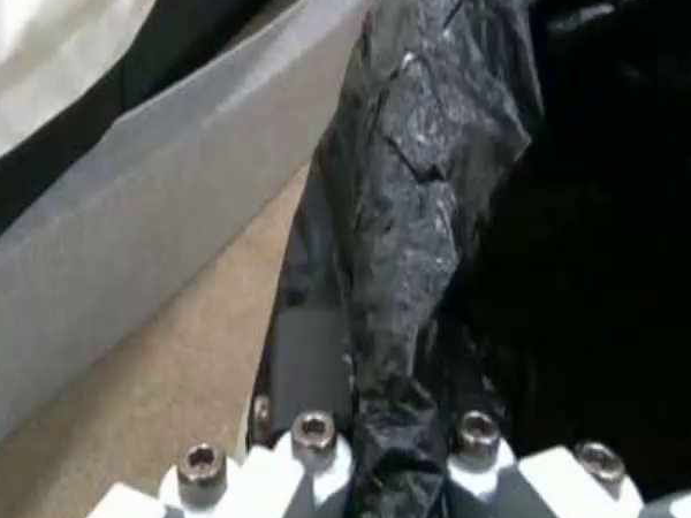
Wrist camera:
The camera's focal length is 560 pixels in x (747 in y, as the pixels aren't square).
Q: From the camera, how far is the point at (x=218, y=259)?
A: 68.5cm.
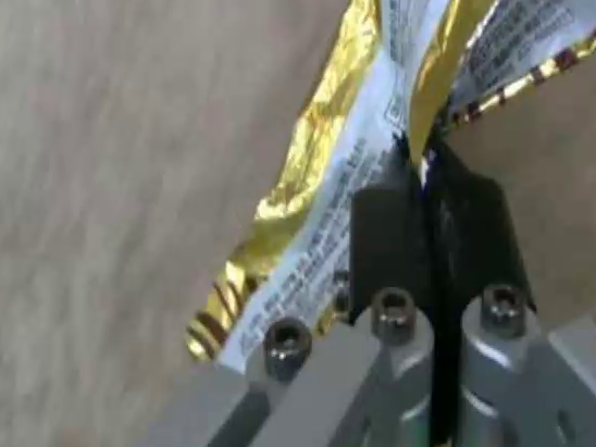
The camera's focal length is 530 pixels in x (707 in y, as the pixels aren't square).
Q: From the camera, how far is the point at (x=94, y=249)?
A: 19.7cm.
